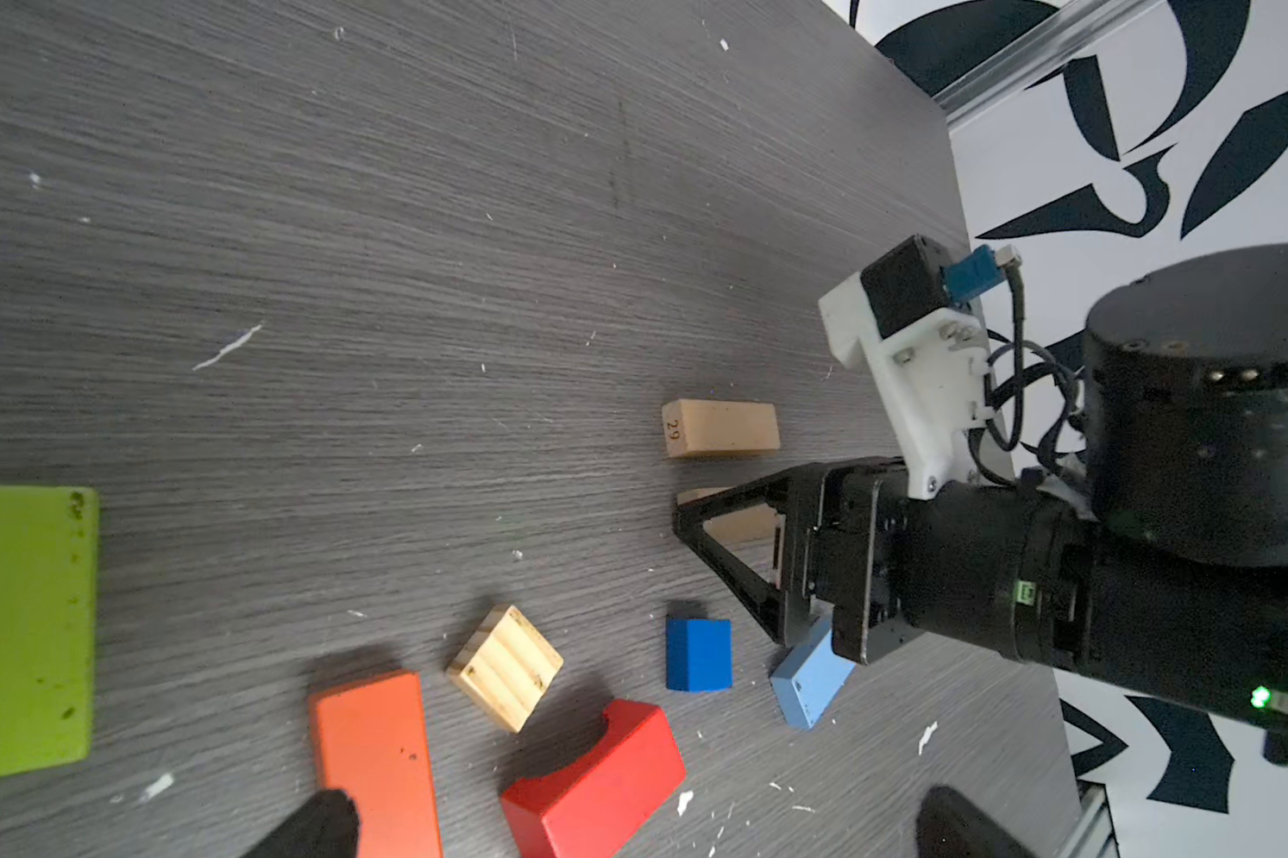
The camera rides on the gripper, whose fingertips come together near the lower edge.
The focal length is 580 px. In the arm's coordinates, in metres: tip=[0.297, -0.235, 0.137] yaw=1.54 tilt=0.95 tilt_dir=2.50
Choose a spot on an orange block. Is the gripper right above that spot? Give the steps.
Orange block: pixel (376, 787)
Where the gripper would land: (399, 751)
Gap right in the image ≈ -0.006 m
Gap up in the image ≈ -0.008 m
Image right, in the arm's axes = (cos(yaw), sin(yaw)) = (cos(1.54), sin(1.54)) = (0.031, 1.000)
Image up, in the arm's axes = (-sin(yaw), cos(yaw)) = (-1.000, 0.031)
Move = gap right × image right + gap up × image up = -0.006 × (0.031, 1.000) + (-0.008) × (-1.000, 0.031) = (0.008, -0.006) m
New position = tip + move = (0.297, -0.235) + (0.008, -0.006) = (0.305, -0.241) m
Distance to move = √(0.008² + (-0.006)²) = 0.010 m
Lined up (within 0.02 m)? 0.010 < 0.02, so yes
